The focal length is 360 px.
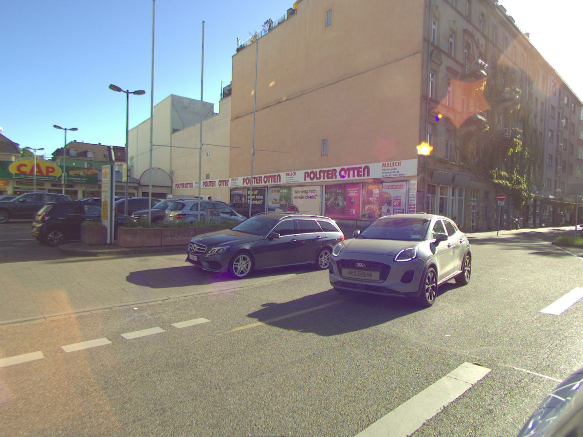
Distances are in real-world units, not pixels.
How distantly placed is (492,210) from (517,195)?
7.29 metres

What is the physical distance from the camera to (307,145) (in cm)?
3100

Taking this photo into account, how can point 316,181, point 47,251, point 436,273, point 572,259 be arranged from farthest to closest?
point 316,181 → point 572,259 → point 47,251 → point 436,273

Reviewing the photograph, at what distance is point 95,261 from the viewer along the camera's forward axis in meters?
8.96

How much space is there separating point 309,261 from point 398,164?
15.9 metres

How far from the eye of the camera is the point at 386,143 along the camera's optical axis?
80.9 feet

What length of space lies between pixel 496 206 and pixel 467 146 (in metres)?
7.55

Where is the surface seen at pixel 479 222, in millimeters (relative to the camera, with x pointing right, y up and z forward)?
(15302, -322, 30470)

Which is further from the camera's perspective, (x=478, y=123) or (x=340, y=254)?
(x=478, y=123)

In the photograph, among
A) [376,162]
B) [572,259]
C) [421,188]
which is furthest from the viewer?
[376,162]

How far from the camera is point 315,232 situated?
10133 mm

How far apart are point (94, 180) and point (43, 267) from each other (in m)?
45.5

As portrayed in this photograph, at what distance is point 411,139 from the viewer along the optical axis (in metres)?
23.1

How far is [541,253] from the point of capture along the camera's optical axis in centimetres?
1457

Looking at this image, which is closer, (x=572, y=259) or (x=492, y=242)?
(x=572, y=259)

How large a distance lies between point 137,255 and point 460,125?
24554mm

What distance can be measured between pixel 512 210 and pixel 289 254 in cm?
3406

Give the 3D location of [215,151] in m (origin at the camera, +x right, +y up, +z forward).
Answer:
(-9.64, 8.23, 45.37)

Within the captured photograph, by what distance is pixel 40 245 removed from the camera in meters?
11.2

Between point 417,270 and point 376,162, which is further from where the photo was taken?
point 376,162

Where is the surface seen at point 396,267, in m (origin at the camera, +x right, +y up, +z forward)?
(1.67, -0.76, 5.92)

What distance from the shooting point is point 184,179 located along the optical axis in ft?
176

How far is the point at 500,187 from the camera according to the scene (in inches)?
1283
